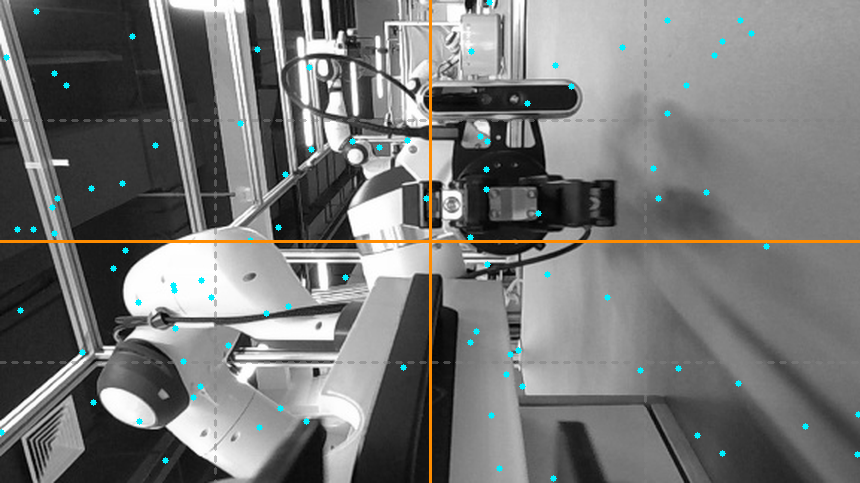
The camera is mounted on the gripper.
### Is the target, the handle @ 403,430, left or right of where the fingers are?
left

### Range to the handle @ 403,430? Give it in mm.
roughly 172 millimeters

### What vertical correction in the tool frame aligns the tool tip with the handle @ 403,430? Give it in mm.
1 millimeter up

